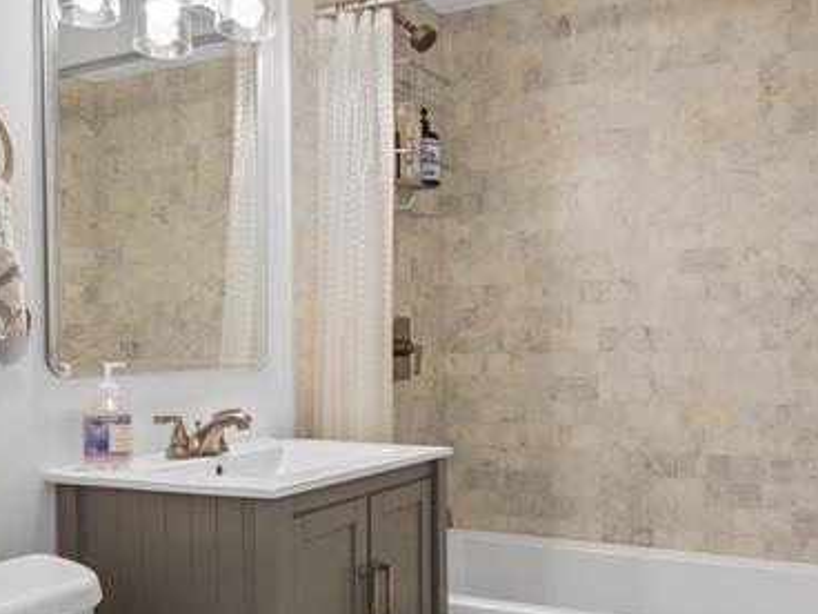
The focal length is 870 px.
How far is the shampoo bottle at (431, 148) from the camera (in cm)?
295.7
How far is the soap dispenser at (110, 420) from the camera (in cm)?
176.7
